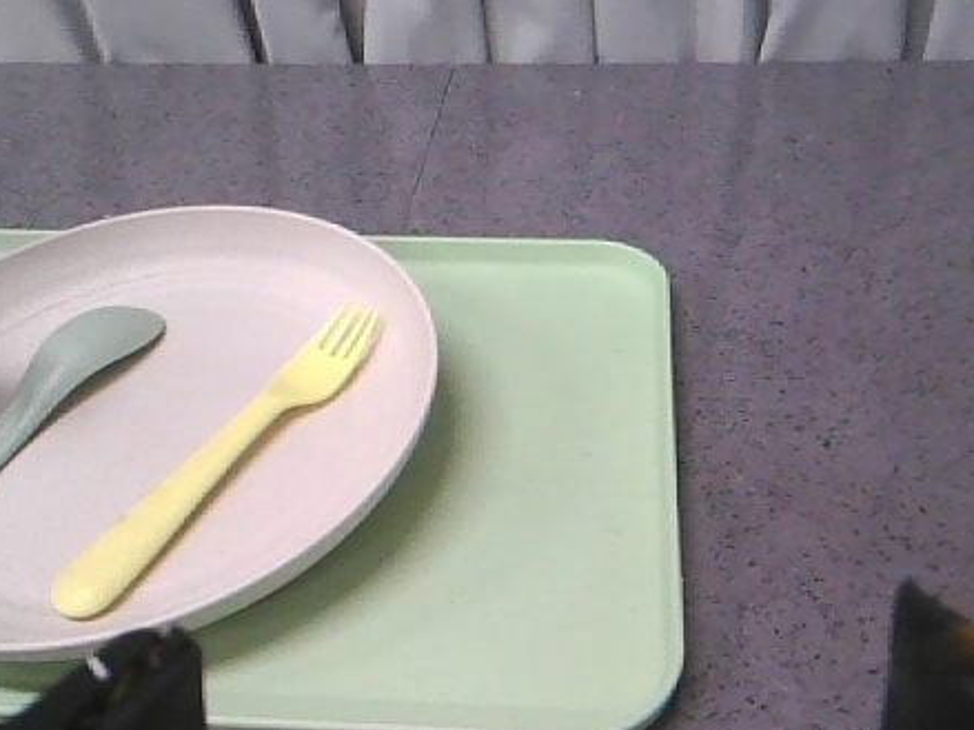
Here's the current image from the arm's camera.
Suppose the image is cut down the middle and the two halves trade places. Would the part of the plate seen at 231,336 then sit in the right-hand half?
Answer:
yes
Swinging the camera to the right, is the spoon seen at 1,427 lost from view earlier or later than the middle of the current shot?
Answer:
earlier
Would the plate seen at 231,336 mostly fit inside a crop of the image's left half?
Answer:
yes
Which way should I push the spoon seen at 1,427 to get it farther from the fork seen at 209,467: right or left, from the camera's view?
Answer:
left
